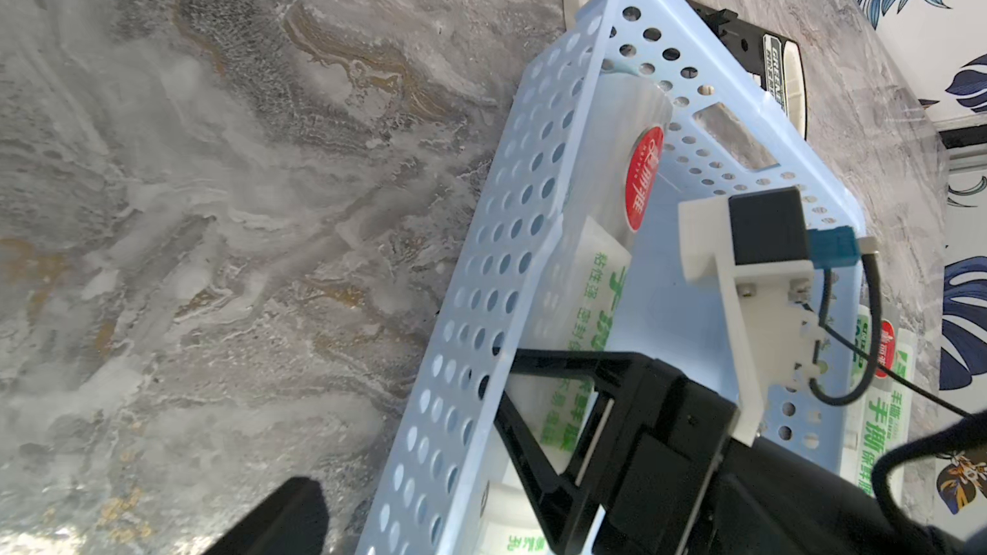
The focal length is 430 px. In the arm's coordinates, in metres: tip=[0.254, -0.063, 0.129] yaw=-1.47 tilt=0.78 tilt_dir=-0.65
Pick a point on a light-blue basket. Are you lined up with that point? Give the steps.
Light-blue basket: pixel (638, 30)
Going straight down, the gripper lands at: (375, 400)
Gap right in the picture: about 0.100 m
Gap up in the picture: about 0.160 m
Picture right, in the arm's axes = (cos(yaw), sin(yaw)) = (cos(-1.47), sin(-1.47)) = (0.101, -0.995)
Picture up, in the arm's axes = (-sin(yaw), cos(yaw)) = (0.995, 0.101)
Move = gap right * picture right + gap up * picture up = 0.100 * (0.101, -0.995) + 0.160 * (0.995, 0.101) = (0.169, -0.083) m
New position = tip + move = (0.254, -0.063) + (0.169, -0.083) = (0.423, -0.146) m
Length of the move = sqrt(0.169^2 + (-0.083)^2) = 0.188 m
Lined up (within 0.02 m)? 0.188 >= 0.02, so no
